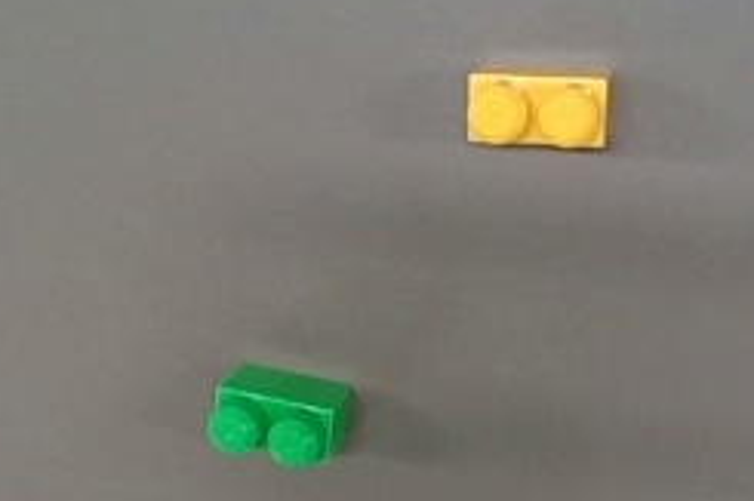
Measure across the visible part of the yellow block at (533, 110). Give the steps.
True size ≈ 6.4 cm
Opposite edges: (466, 110), (610, 110)
Apparent size = 610 - 466 = 144 px
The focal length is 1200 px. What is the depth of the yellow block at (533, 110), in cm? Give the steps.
Depth = focal length × true size / apparent size = 1200 × 6.4 / 144 = 53.3 cm
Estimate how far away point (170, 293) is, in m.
0.64
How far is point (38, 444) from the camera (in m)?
0.68
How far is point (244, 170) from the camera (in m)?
0.61
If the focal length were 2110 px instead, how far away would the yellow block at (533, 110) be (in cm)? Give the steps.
Depth = focal length × true size / apparent size = 2110 × 6.4 / 144 = 93.8 cm
